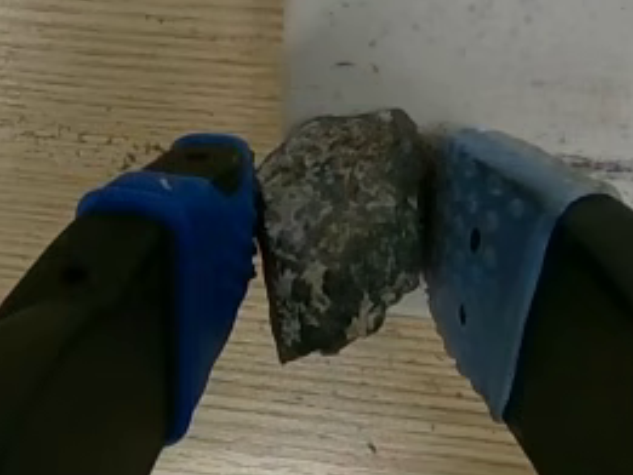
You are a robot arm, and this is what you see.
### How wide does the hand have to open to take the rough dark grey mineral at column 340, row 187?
Around 2.2 cm, I'd say.

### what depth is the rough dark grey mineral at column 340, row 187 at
12.4 cm or so.

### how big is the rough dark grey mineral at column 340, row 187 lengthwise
3.1 cm end to end.

